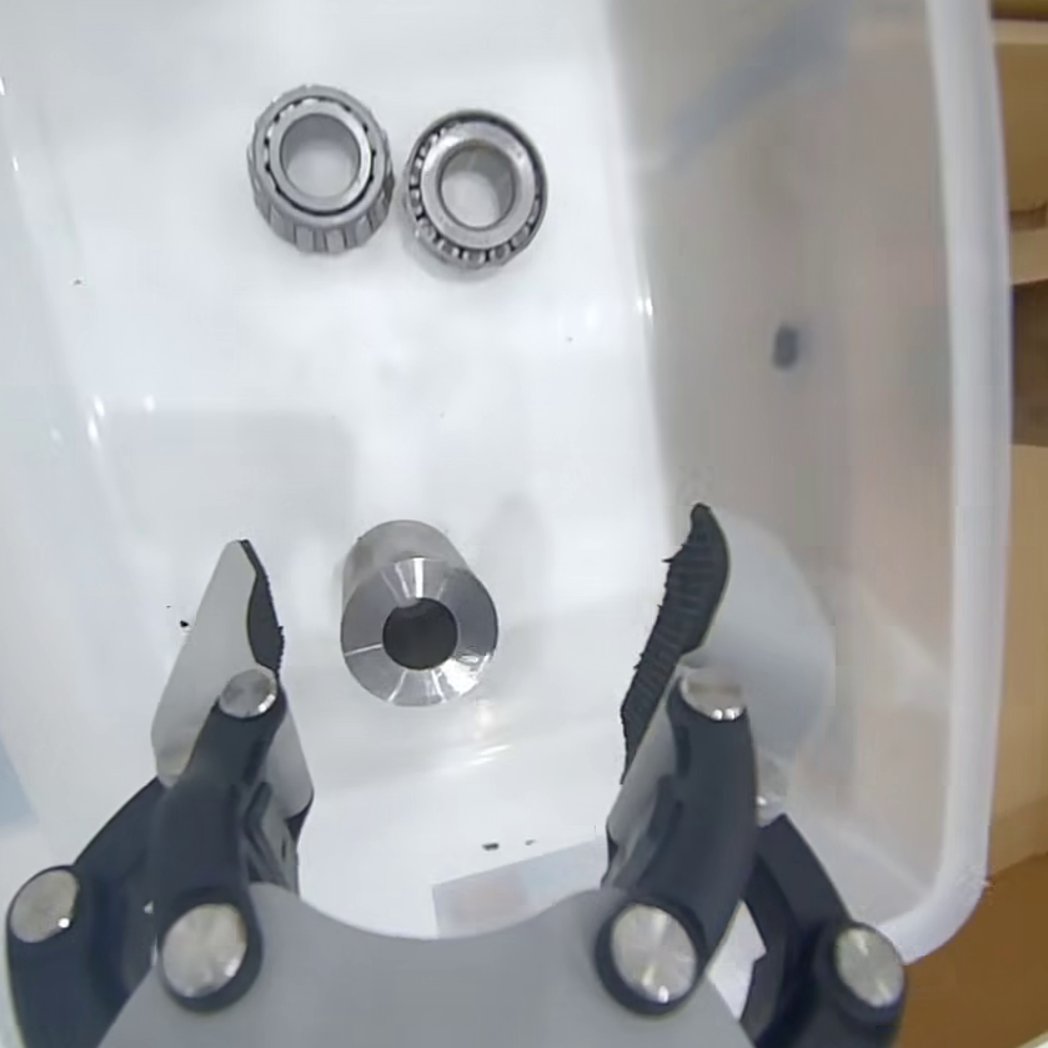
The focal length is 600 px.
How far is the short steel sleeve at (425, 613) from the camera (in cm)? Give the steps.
Actual size ~ 3.6 cm
Edges: (342, 613), (496, 613)
Size in pixels = 496 - 342 = 154 px
Distance from the camera = focal length * actual size / size in pixels = 600 * 3.6 / 154 = 14.0 cm
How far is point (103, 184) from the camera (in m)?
0.154
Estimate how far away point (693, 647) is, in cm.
8.9
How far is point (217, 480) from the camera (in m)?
0.175
